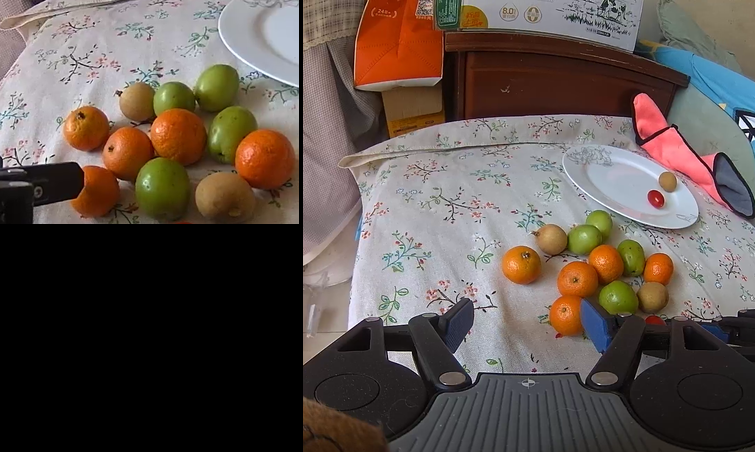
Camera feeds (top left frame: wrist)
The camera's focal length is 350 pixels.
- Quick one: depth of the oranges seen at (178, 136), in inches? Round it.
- 8 in
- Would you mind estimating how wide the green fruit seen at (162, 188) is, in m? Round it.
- 0.03 m
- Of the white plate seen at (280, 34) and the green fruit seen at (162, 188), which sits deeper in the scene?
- the white plate
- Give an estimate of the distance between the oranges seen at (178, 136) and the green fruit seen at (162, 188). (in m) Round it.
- 0.03 m
